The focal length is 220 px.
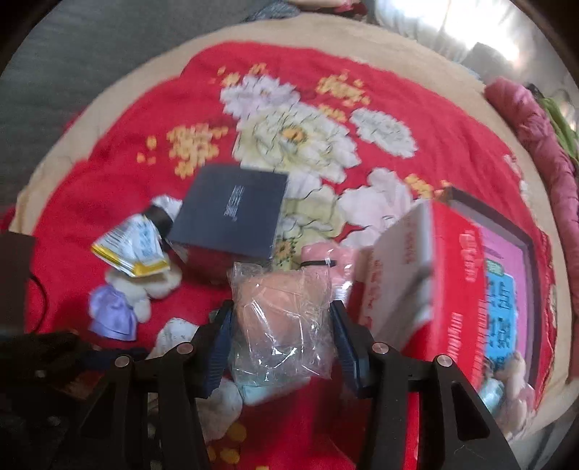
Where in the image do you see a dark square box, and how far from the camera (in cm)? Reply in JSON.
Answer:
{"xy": [232, 213], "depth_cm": 14.3}

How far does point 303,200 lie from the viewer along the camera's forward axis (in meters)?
0.21

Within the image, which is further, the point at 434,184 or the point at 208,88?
the point at 208,88

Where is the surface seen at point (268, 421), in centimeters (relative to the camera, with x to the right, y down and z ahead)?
(-1.3, 13.1, 13.1)

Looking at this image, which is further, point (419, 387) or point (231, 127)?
point (231, 127)

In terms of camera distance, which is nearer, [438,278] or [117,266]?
[438,278]

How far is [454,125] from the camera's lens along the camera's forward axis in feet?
1.01

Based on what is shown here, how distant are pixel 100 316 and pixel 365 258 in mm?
239

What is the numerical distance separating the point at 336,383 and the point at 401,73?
2.304ft

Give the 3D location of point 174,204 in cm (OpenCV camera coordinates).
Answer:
(-10.0, -3.9, 18.2)

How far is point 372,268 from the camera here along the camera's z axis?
0.566 feet

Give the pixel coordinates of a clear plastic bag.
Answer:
[282,318]

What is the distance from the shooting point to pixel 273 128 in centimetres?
25.8

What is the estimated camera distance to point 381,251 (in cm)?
16.5

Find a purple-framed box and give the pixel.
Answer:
[507, 289]

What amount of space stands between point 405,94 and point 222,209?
0.45m

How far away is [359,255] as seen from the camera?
0.19 meters

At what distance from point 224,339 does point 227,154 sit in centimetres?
21.2

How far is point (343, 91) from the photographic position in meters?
0.31

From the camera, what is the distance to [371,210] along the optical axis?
210 millimetres
